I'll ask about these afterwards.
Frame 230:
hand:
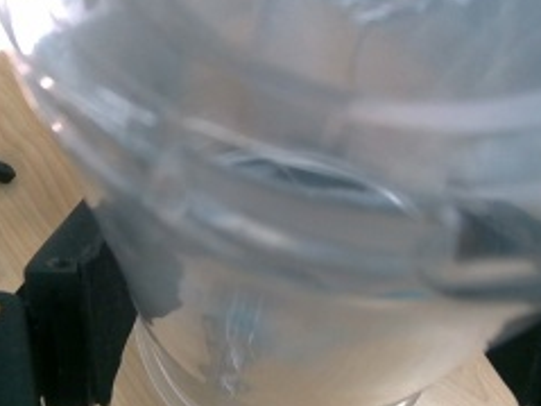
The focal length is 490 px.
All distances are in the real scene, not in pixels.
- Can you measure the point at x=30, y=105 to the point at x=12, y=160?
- 6.9 cm
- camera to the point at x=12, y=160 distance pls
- 47.3 cm
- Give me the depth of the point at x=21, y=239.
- 43.2 cm
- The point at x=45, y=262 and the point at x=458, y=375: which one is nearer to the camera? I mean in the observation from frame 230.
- the point at x=45, y=262
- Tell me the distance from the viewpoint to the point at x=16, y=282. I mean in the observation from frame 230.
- 41.3 cm
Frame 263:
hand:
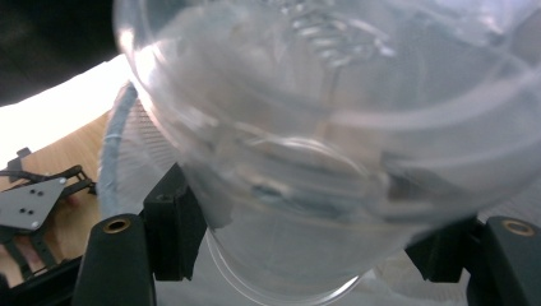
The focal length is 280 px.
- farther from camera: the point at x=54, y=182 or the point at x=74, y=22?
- the point at x=74, y=22
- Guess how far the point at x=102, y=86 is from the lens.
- 113.4 cm
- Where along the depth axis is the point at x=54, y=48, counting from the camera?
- 109.4 cm
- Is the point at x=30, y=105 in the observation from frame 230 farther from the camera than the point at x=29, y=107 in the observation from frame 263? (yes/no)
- no
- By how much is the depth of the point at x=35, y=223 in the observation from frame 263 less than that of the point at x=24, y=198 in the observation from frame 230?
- 16.2 cm
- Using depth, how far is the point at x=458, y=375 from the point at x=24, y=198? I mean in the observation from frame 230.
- 40.1 cm
